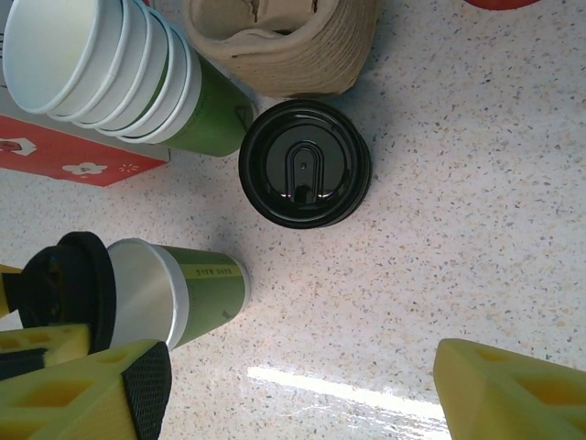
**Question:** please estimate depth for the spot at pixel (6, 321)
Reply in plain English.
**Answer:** Depth: 50.3 centimetres.

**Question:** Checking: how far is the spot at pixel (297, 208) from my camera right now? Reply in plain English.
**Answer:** The spot at pixel (297, 208) sits about 26.4 centimetres away.

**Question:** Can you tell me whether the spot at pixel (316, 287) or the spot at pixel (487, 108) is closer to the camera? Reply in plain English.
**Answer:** That's the spot at pixel (487, 108).

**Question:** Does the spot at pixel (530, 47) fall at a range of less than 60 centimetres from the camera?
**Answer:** yep

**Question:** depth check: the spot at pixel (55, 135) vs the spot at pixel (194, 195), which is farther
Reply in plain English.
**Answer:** Farther: the spot at pixel (194, 195)

